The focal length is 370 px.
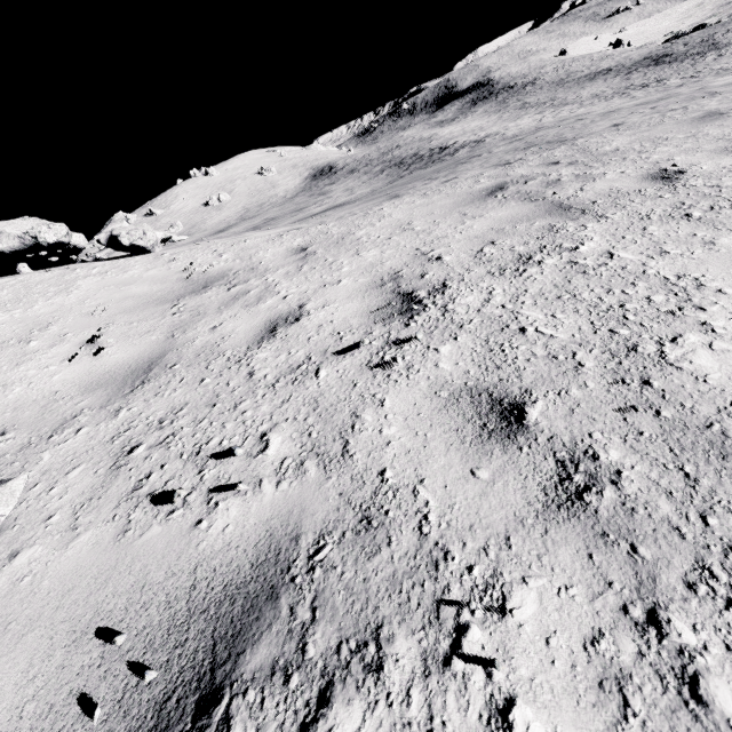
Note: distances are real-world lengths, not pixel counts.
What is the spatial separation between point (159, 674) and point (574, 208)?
4399 mm

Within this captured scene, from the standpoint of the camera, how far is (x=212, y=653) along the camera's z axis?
42.6 inches

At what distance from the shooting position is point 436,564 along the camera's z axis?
1.12 metres

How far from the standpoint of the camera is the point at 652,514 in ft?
3.54

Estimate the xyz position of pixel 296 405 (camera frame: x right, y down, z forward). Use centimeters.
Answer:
(-38, 22, 201)

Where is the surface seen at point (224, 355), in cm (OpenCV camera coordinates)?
(-108, -8, 281)

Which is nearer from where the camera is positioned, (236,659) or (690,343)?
(236,659)

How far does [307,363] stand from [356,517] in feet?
4.04

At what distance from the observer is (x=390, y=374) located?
2.02 meters

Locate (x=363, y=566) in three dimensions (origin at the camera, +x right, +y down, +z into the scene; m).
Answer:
(-0.01, 0.64, 1.18)

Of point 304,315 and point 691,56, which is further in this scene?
point 691,56

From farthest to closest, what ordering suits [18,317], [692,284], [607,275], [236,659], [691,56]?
1. [691,56]
2. [18,317]
3. [607,275]
4. [692,284]
5. [236,659]

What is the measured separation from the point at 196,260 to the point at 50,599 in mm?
4501

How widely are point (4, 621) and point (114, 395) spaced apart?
5.39ft

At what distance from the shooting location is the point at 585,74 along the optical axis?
7812 centimetres

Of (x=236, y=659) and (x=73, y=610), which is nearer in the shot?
(x=236, y=659)

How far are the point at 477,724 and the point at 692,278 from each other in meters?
2.38

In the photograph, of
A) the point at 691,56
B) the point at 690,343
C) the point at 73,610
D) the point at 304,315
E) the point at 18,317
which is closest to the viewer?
the point at 73,610

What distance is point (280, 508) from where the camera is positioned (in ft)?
4.78

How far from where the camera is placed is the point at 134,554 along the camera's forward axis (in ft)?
4.79

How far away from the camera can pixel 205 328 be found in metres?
3.41

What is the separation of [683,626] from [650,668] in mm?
136

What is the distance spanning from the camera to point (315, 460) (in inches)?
64.0
